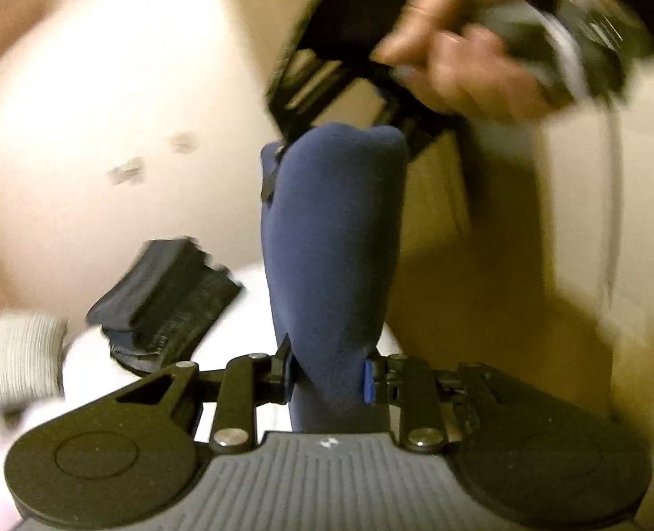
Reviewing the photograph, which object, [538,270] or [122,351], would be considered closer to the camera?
[122,351]

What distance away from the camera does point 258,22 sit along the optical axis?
1.234 meters

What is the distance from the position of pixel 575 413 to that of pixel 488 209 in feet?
7.455

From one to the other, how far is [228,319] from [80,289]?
1.607m

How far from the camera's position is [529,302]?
4.041 ft

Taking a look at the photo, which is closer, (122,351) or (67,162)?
(122,351)

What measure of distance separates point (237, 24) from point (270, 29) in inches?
12.90

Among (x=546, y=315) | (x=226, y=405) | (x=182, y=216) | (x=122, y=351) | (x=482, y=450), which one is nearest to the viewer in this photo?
(x=482, y=450)

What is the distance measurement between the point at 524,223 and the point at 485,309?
80.6 cm

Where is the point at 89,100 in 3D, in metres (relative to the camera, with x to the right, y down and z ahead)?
(-1.291, -0.904, 1.290)

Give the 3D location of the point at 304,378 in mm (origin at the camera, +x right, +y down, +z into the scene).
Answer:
(-9, 42, 119)

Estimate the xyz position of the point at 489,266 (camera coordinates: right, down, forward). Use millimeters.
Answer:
(826, 2, 1547)

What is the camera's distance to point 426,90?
6.33 inches

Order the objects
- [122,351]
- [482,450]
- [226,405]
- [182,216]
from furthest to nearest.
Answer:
[182,216], [122,351], [226,405], [482,450]

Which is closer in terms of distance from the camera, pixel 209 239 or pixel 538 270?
pixel 538 270

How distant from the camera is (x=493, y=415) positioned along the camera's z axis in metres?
0.064

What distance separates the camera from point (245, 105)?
1594mm

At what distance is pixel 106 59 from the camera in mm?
1230

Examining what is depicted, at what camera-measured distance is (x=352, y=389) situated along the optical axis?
0.118m

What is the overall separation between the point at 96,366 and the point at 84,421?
0.805 m

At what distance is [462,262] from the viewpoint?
5.457 feet

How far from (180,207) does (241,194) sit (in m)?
0.358

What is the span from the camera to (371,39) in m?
0.156
